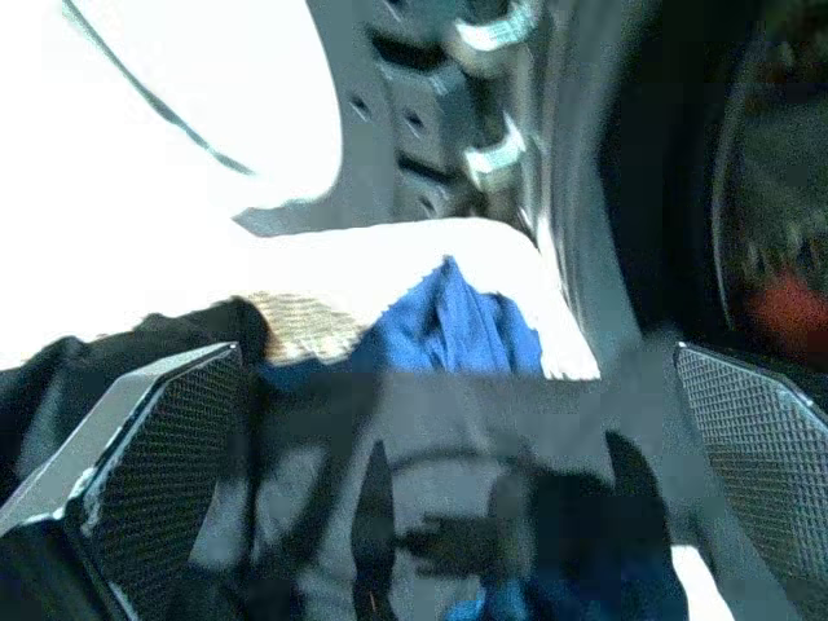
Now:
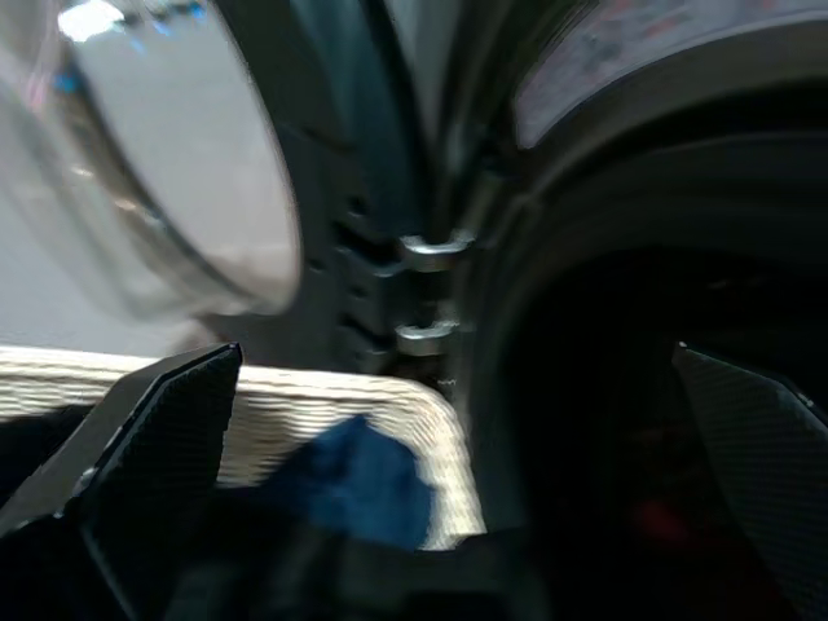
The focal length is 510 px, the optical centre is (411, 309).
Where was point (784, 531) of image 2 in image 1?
on the gripper
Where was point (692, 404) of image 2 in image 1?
on the gripper
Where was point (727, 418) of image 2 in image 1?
on the gripper
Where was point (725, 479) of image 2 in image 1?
on the gripper
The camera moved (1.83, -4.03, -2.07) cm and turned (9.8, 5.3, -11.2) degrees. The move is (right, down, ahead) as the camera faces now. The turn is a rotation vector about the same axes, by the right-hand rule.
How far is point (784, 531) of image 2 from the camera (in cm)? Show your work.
Match in image 1: it moves with the camera, so can't triangulate
Estimated depth ≈ 7.7 cm
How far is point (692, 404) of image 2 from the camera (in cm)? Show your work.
Match in image 1: it moves with the camera, so can't triangulate
Estimated depth ≈ 9.8 cm
